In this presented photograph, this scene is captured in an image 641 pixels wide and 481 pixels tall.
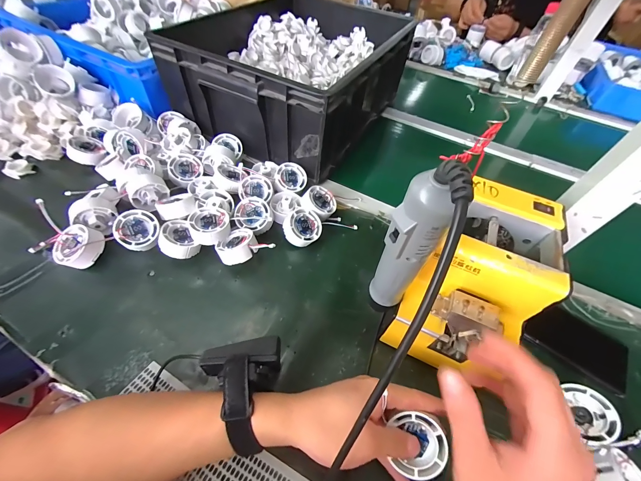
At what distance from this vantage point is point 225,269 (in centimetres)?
39.6

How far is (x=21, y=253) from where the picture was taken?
39.4cm

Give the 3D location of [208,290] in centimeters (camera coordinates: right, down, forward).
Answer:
(-14.9, 6.7, 37.5)

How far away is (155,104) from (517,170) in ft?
3.37

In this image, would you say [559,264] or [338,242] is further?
[338,242]

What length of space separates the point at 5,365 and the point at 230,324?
0.65m

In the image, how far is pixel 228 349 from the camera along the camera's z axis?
0.26 metres

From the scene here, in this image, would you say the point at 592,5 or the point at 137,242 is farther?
the point at 592,5

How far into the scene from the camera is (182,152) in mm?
477

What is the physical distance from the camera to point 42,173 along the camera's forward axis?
502mm

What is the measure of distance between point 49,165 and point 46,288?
0.28m

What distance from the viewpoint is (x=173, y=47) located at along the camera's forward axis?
43.9cm

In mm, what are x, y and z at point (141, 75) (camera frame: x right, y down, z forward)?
(-317, -291, 496)

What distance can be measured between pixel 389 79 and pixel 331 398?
26.57 inches

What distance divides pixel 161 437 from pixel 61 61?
677 mm

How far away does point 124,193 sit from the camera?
1.403 ft

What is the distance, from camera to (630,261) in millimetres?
757

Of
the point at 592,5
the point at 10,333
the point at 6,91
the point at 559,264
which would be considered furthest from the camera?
the point at 592,5

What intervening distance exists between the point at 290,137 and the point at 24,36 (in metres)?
0.52

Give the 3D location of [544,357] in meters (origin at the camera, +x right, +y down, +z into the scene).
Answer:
(0.286, 0.149, 0.358)

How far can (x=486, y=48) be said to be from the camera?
0.96 meters

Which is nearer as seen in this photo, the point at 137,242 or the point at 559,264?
the point at 559,264

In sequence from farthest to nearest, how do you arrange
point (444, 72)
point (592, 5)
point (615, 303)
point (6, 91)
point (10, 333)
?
point (444, 72) → point (592, 5) → point (6, 91) → point (615, 303) → point (10, 333)
